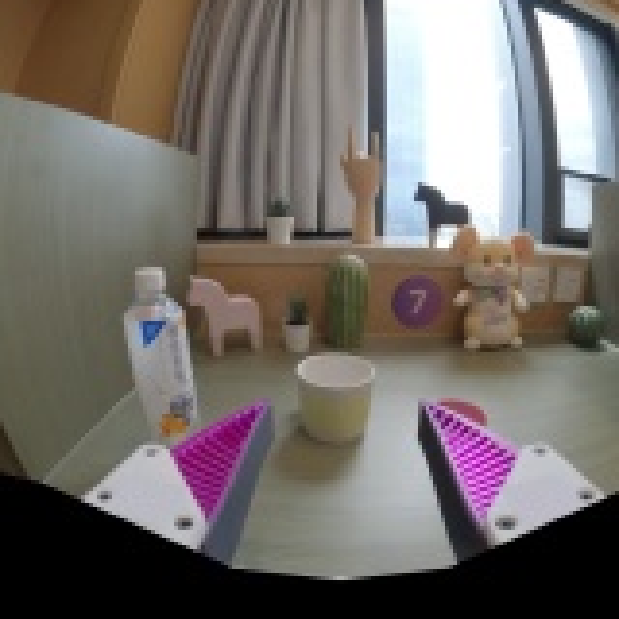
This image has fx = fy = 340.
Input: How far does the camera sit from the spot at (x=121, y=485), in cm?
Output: 7.6 cm.
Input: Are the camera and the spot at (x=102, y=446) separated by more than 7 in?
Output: Yep.
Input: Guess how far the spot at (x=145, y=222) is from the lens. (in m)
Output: 0.504 m.
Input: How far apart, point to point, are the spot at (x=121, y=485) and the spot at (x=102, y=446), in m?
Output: 0.361 m.
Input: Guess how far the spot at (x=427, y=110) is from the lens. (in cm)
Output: 111.5 cm.
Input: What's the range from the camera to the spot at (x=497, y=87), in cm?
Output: 107.8 cm.
